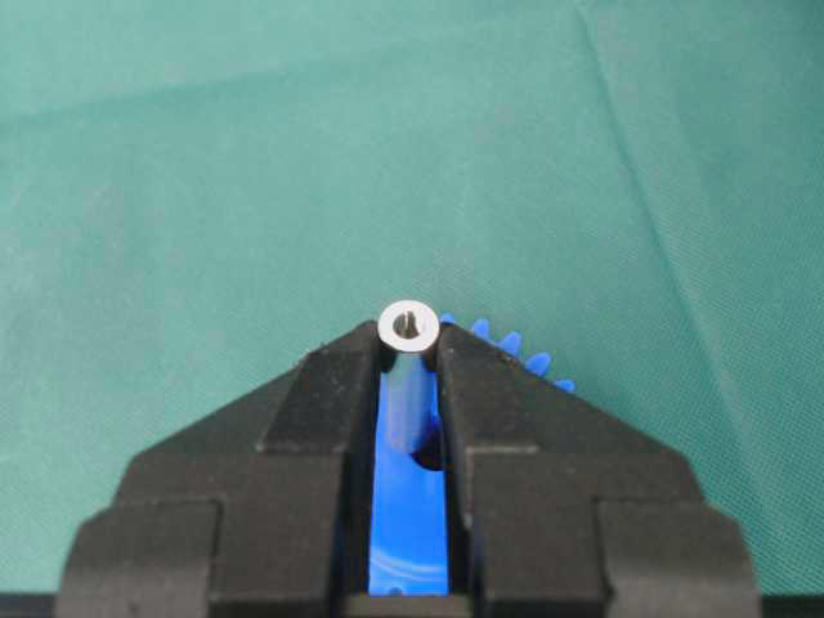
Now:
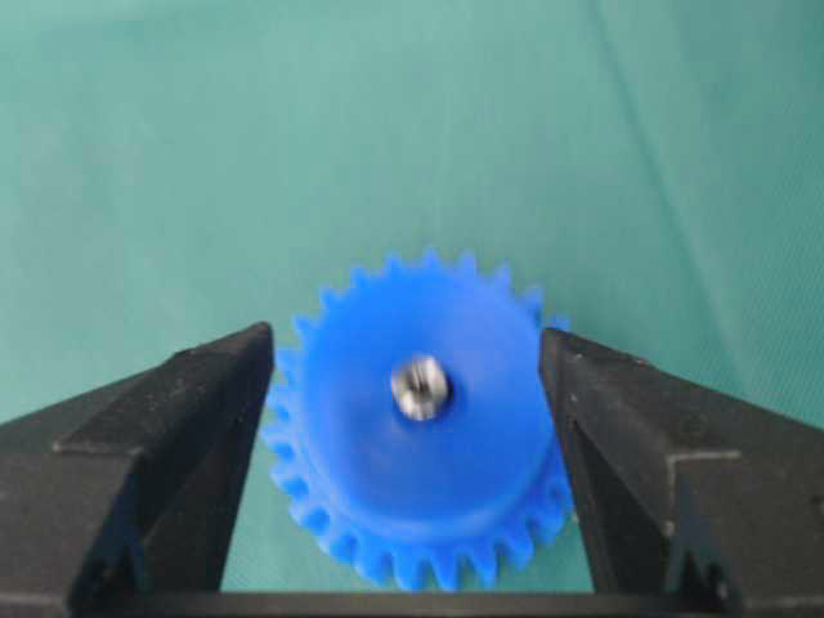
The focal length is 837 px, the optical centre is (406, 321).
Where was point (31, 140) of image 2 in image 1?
[71, 195]
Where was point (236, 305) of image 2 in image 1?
[262, 356]
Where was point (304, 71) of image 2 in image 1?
[328, 134]
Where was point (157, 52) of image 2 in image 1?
[190, 113]
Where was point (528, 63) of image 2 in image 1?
[539, 130]
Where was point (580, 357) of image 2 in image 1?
on the gripper
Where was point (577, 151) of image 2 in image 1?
[584, 214]
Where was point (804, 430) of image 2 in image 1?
on the gripper
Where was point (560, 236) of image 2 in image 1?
[567, 295]
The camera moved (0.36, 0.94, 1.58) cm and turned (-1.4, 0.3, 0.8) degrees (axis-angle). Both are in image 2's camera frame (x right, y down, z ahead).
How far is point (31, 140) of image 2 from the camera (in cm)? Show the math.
Match in image 1: (71, 195)
Lens distortion: small
Without the rotation = (71, 195) rotated by (1.4, -0.3, -0.8) degrees = (63, 178)
Disparity in y = 178 − 140 = 38 px
Pixels from centre = 178 − 321 = -143 px
Depth = (focal length × move down − pixels from centre × move ahead) ÷ disparity = (837 × 0.94 − (-143) × 1.58) ÷ 38 = (786.78 − (-225.94)) ÷ 38 = 1012.72 ÷ 38 = 26.7 cm
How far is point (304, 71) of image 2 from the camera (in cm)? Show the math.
Match in image 1: (328, 134)
Lens distortion: small
Without the rotation = (328, 134) rotated by (1.4, -0.3, -0.8) degrees = (320, 113)
Disparity in y = 113 − 71 = 42 px
Pixels from centre = 113 − 321 = -208 px
Depth = (focal length × move down − pixels from centre × move ahead) ÷ disparity = (837 × 0.94 − (-208) × 1.58) ÷ 42 = (786.78 − (-328.64)) ÷ 42 = 1115.42 ÷ 42 = 26.6 cm
